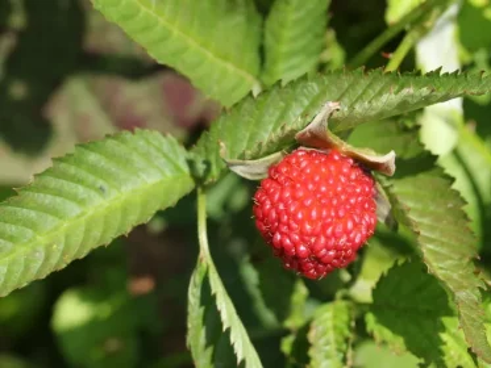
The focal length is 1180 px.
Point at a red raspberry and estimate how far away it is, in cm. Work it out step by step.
Position in the image: (316, 210)
Edge pixels: (304, 275), (325, 153)
Size in the image = √((325 - 304)² + (275 - 153)²) = 124 px
Physical size ≈ 2.2 cm
Depth = focal length × physical size / size in the image = 1180 × 2.2 / 124 = 20.9 cm
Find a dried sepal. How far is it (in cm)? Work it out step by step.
Position in the image: (250, 164)
Edge pixels: (223, 159), (278, 162)
Size in the image = √((278 - 223)² + (162 - 159)²) = 55 px
Physical size ≈ 1.0 cm
Depth = focal length × physical size / size in the image = 1180 × 1.0 / 55 = 21.5 cm
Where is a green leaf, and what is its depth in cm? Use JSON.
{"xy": [353, 97], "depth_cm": 21.4}
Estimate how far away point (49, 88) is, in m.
0.307
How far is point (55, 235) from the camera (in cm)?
21.3
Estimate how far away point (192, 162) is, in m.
0.230
